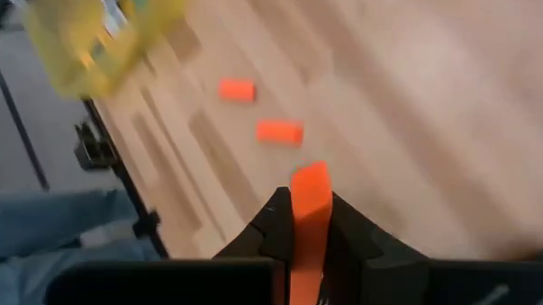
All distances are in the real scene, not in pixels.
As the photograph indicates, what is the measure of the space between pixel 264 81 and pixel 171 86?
15.6cm

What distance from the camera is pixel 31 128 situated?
194.7 centimetres

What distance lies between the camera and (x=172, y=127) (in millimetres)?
445

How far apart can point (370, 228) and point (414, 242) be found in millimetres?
283

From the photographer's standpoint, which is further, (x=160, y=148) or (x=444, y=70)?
(x=160, y=148)

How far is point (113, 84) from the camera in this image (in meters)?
0.491

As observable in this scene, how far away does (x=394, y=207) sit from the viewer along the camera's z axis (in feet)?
1.049

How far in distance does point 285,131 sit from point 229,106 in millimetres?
95

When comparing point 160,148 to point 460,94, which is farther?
point 160,148

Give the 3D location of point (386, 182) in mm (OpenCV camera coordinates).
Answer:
(129, 33, 324)

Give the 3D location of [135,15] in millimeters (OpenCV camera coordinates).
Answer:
(-192, -193, 411)

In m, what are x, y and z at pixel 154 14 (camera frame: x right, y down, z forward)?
(-0.170, -0.201, 0.424)

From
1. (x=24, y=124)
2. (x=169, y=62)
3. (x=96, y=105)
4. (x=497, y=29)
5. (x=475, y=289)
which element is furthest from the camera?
(x=24, y=124)

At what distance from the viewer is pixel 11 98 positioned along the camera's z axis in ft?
6.660

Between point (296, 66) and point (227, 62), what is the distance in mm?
103

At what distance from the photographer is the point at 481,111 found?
0.289 meters

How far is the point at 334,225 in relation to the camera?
75 mm

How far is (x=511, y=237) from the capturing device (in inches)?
10.91

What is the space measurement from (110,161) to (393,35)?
0.446m

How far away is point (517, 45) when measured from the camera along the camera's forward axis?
27.8cm

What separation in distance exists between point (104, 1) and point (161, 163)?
0.956 feet

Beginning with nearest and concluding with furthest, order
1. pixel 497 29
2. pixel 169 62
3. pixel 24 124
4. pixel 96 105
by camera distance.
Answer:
pixel 497 29 < pixel 169 62 < pixel 96 105 < pixel 24 124
